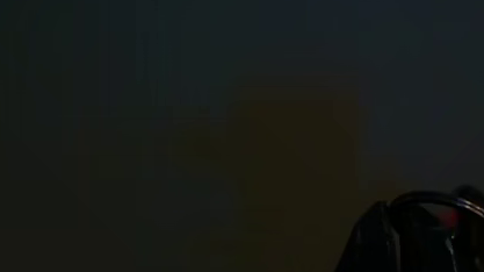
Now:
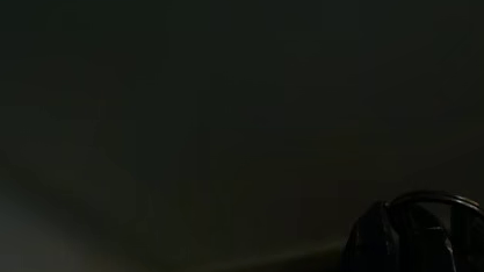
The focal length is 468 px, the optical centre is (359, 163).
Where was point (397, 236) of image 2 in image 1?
on the gripper
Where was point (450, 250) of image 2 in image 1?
on the gripper
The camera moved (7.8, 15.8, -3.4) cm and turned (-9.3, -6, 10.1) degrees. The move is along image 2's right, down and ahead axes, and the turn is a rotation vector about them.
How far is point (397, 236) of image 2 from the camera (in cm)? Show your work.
In image 1: it moves with the camera, so can't triangulate
Depth by eye ≈ 8.8 cm
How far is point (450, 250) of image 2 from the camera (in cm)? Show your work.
In image 1: it moves with the camera, so can't triangulate
Depth by eye ≈ 8.2 cm
